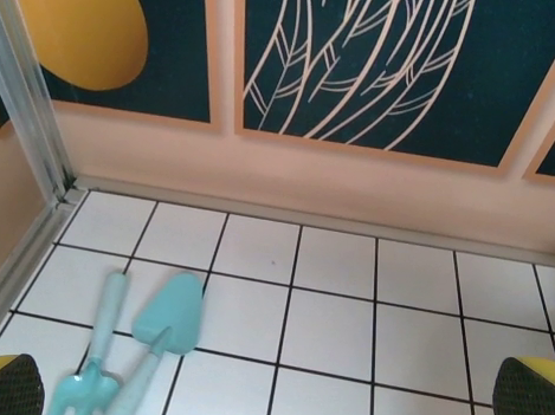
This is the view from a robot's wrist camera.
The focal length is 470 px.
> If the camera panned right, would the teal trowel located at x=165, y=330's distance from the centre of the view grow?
yes
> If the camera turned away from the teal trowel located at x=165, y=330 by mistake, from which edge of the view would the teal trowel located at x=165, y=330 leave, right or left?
left
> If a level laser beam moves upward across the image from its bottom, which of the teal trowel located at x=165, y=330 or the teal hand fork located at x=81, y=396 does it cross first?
the teal hand fork
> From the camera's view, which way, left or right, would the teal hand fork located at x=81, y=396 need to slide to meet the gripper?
right
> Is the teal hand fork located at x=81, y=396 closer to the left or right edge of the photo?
left
